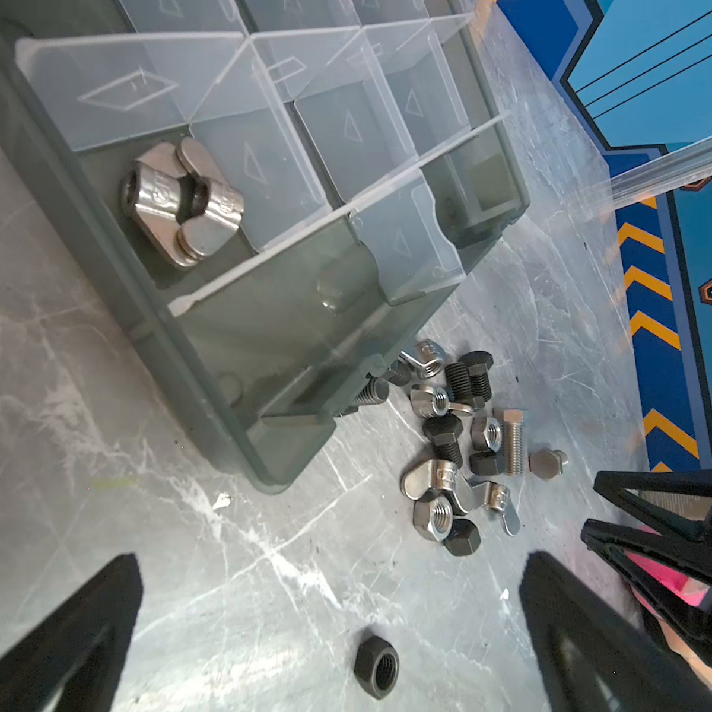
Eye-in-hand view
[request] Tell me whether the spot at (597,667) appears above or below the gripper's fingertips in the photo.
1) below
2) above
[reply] 1
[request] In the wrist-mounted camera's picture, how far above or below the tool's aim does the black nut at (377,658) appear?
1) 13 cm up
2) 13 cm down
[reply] 2
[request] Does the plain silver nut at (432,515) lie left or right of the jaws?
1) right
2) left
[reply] 1
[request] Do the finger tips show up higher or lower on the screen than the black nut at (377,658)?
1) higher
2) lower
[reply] 1
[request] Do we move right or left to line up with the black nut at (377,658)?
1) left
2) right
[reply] 2
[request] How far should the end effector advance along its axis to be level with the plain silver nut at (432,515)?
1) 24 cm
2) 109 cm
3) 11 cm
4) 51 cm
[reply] 3
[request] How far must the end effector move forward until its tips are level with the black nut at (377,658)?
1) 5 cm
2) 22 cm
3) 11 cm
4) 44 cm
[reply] 1
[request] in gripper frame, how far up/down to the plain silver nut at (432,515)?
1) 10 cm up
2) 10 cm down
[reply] 2
